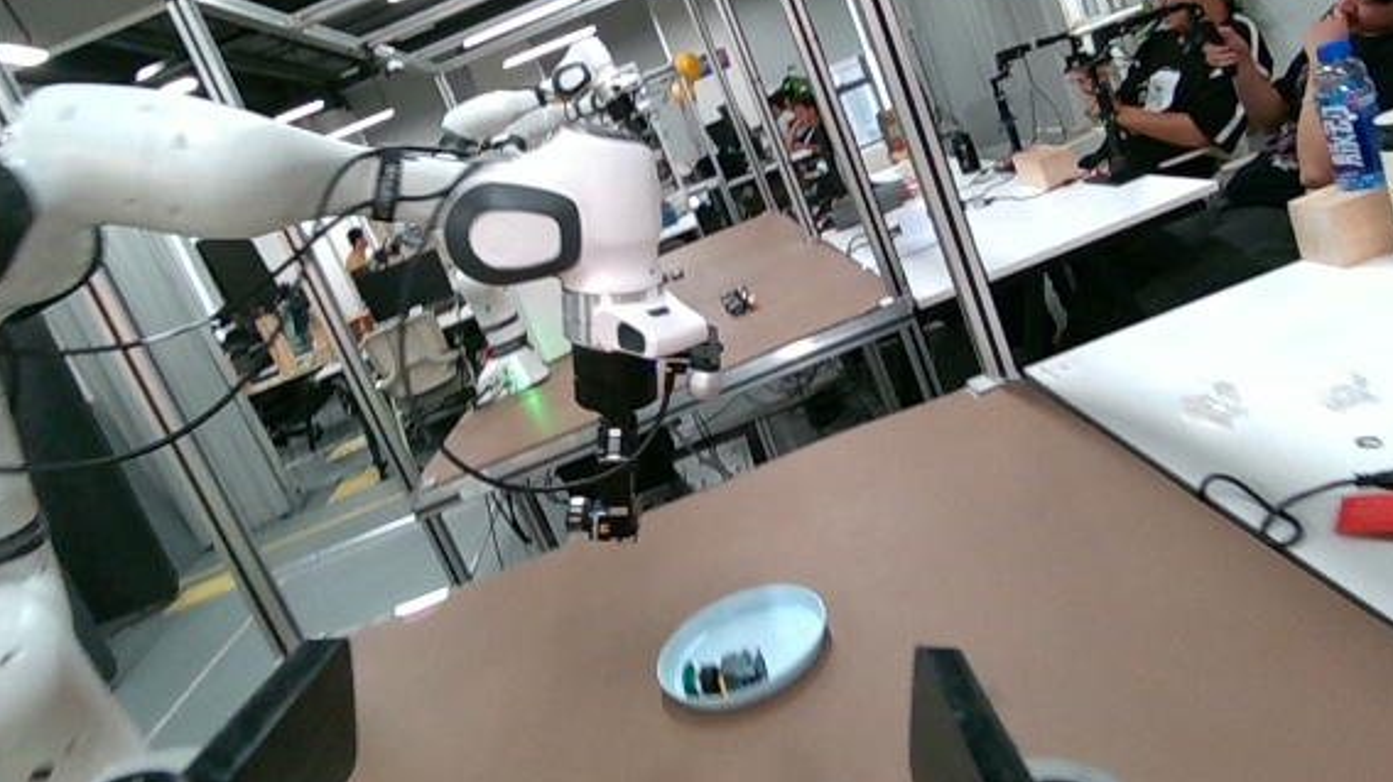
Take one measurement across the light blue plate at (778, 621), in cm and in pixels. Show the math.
Real span ≈ 18.4 cm
Edge pixels: (662, 689), (825, 607)
Apparent span = √((825 − 662)² + (689 − 607)²) = 182 px
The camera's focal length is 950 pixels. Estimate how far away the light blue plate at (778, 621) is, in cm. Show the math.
Depth = focal length × real span ÷ apparent span = 950 × 18.4 ÷ 182 = 96.0 cm
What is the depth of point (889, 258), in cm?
211.5
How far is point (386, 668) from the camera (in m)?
1.285
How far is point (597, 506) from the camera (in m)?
0.824
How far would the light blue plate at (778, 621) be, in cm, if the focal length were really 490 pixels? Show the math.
Depth = focal length × real span ÷ apparent span = 490 × 18.4 ÷ 182 = 49.5 cm
